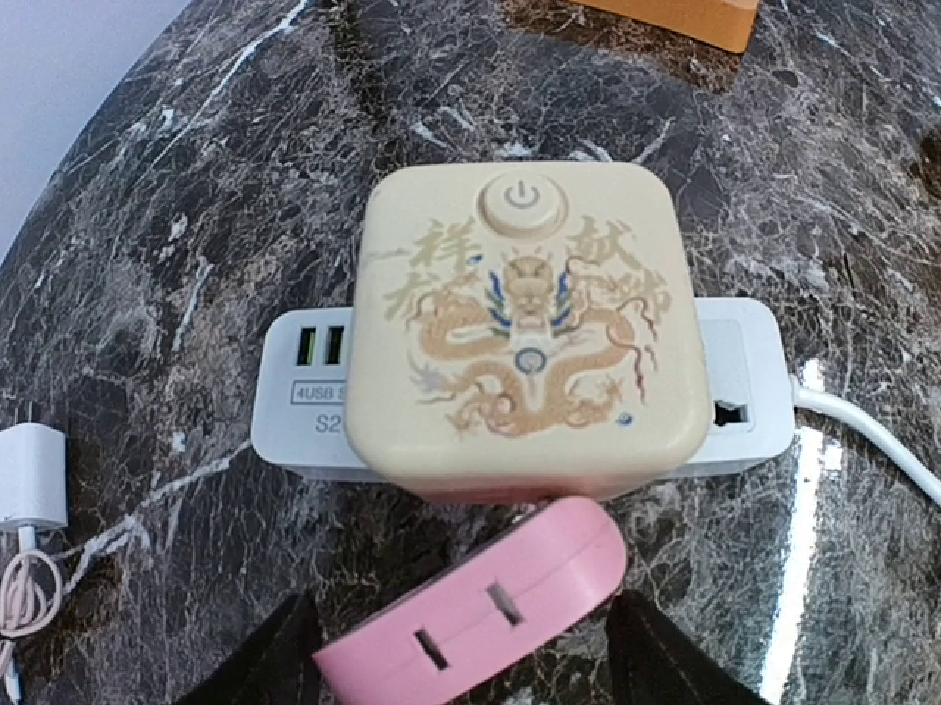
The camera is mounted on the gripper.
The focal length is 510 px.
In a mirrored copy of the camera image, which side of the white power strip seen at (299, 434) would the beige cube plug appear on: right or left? left
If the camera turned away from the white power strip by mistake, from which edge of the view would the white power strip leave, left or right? left
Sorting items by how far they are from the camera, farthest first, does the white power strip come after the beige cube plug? no
